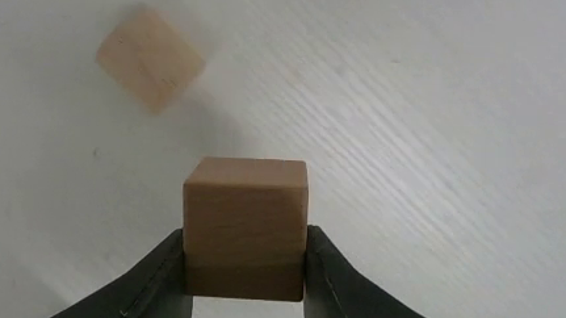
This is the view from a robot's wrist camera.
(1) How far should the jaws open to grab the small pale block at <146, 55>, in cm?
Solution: Around 2.9 cm across.
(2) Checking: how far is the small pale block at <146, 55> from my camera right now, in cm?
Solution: Estimated at 17.4 cm.
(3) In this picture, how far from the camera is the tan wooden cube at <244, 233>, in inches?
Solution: Roughly 5.1 in.
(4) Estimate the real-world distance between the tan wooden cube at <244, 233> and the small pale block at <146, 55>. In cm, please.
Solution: Close to 7.8 cm.
